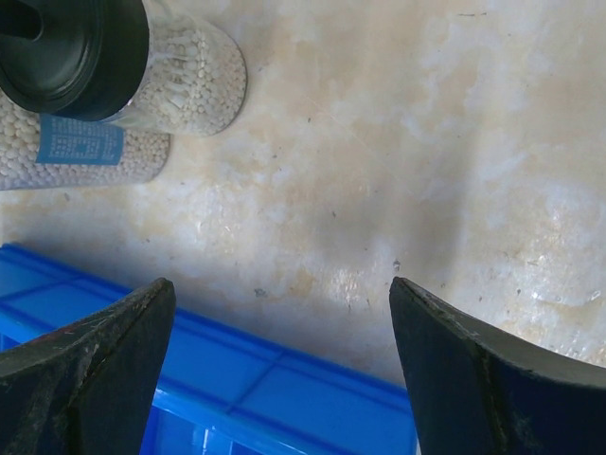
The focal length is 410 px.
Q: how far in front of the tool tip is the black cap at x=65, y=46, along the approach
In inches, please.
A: ~2.5 in
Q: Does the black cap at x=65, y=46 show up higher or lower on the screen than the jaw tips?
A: higher
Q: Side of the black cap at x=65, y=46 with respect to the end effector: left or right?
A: left
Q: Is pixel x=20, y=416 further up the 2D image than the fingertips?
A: no
